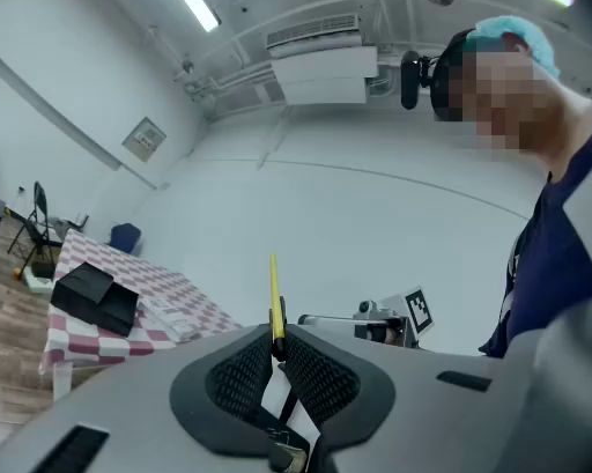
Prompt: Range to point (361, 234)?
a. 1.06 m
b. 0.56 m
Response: a

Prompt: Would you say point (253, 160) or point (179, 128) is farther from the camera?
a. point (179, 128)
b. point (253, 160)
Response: a

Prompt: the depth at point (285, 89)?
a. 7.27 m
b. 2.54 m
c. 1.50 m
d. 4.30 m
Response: c

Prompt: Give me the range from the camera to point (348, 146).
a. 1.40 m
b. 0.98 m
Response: a

